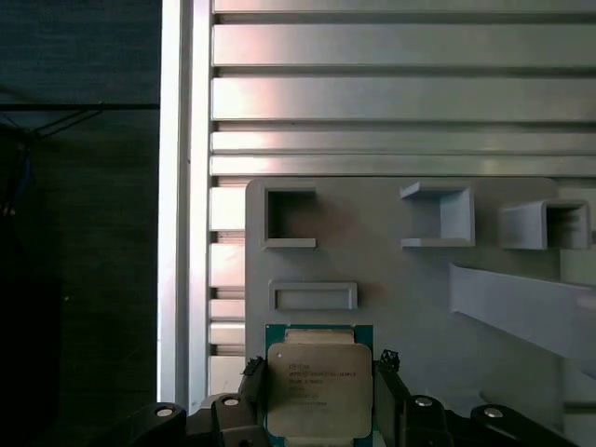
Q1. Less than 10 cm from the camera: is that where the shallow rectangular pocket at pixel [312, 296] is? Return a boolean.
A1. false

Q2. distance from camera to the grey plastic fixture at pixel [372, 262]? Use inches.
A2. around 10.0 in

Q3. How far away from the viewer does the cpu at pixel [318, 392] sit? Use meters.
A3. around 0.151 m

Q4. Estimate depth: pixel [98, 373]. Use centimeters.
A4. around 108.3 cm

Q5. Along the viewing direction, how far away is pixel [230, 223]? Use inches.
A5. around 10.3 in

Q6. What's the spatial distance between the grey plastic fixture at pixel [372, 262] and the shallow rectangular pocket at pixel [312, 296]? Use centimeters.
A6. around 4.8 cm

